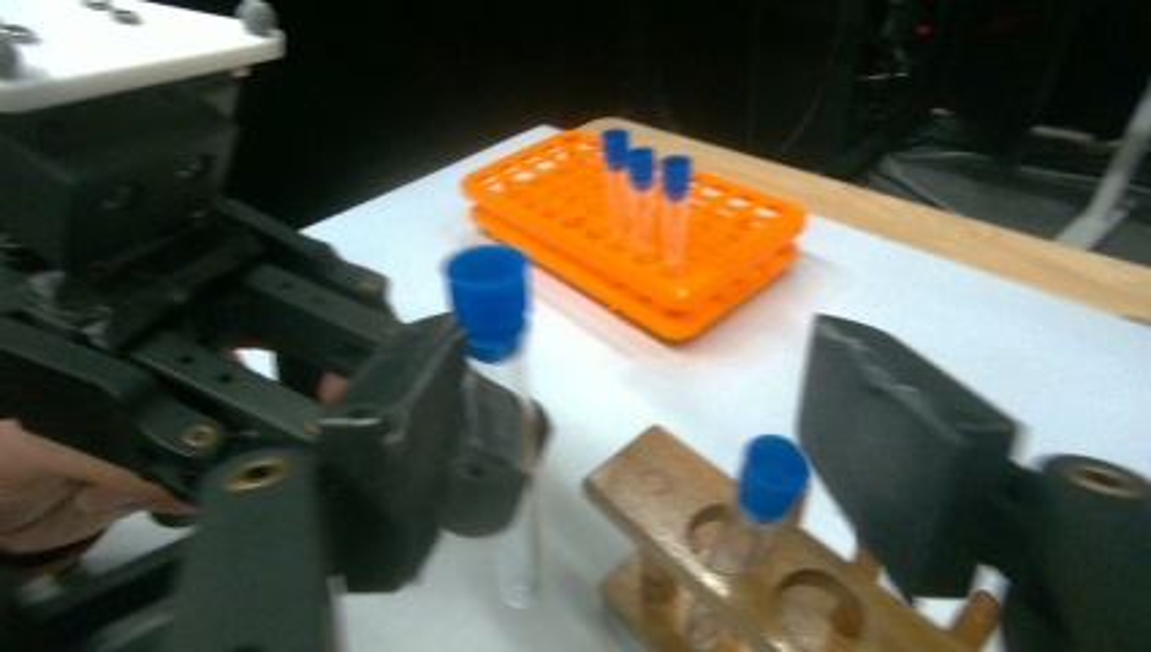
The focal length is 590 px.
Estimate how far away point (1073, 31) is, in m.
1.25
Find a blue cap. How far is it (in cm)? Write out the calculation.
Pixel: (489, 264)
Opposite edges: (487, 245), (487, 359)
Size in the image = 359 - 245 = 114 px
Actual size ≈ 2.2 cm
Distance from the camera = focal length * actual size / size in the image = 590 * 2.2 / 114 = 11.4 cm
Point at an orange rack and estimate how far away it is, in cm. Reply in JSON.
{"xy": [538, 194], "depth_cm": 44.2}
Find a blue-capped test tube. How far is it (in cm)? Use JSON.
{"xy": [677, 164], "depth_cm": 29.9}
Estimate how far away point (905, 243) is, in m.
0.45
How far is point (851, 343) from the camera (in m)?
0.08
